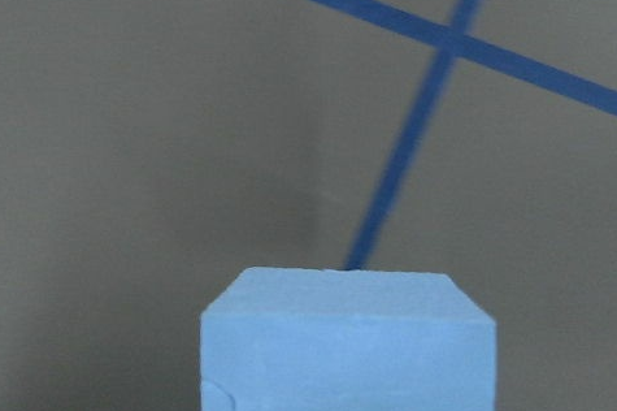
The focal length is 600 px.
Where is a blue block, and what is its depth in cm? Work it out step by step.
Position in the image: (321, 358)
Opposite edges: (201, 358), (494, 358)
Apparent size = 494 - 201 = 293 px
Actual size ≈ 6.4 cm
Distance = focal length * actual size / apparent size = 600 * 6.4 / 293 = 13.1 cm
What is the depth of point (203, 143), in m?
0.266
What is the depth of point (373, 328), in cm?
13.2
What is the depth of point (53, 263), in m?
0.265
